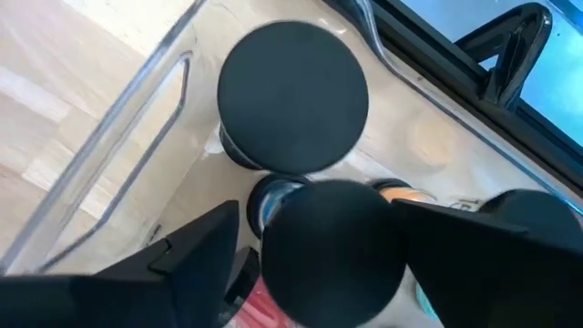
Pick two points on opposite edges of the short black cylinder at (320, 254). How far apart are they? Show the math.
True span: about 4.5 cm
Edges: (261, 254), (404, 254)
Span in pixels = 404 - 261 = 143 px
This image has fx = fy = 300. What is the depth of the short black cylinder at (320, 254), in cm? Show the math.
Distance = focal length * true span / span in pixels = 300 * 4.5 / 143 = 9.4 cm
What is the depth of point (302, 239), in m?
0.09
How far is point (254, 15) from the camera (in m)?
0.19
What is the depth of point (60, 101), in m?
0.17
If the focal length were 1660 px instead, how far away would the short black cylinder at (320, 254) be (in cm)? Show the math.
Distance = focal length * true span / span in pixels = 1660 * 4.5 / 143 = 52.2 cm
